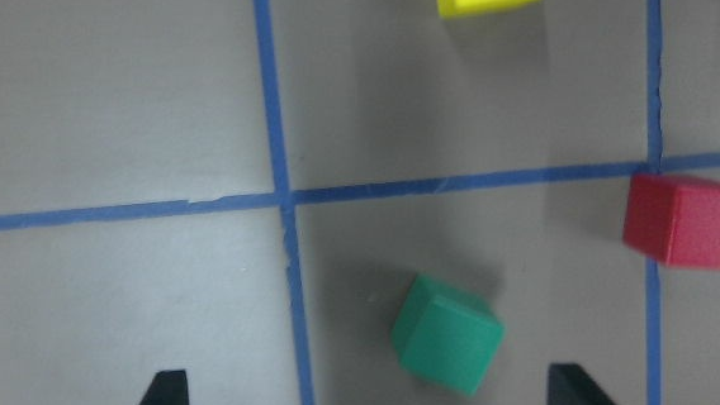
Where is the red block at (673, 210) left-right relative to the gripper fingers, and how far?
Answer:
Right by 19 centimetres
